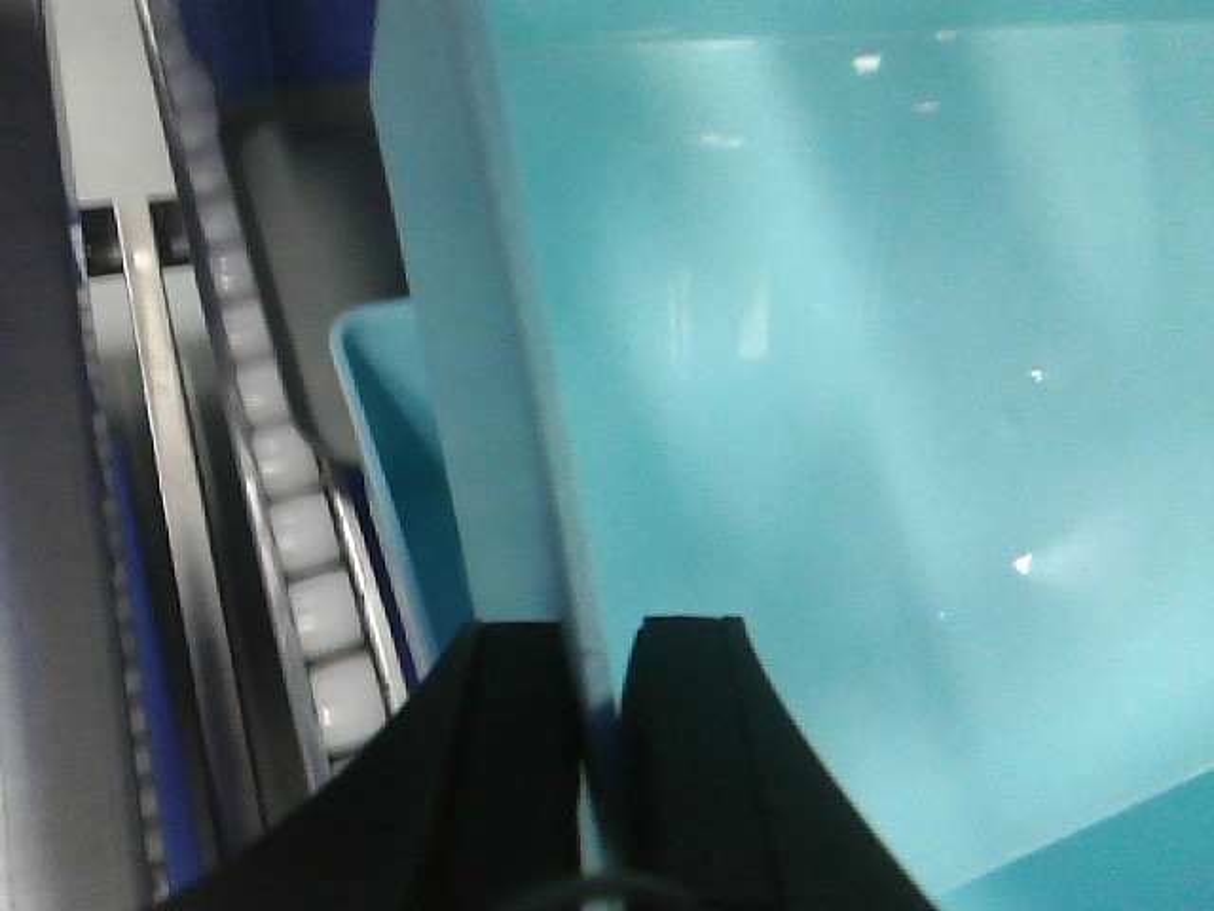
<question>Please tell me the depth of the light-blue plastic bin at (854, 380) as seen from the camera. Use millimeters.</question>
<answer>Roughly 233 mm.</answer>
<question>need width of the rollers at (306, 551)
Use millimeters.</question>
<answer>I'd say 23 mm.</answer>
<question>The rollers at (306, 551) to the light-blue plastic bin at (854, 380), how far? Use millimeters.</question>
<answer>245 mm</answer>
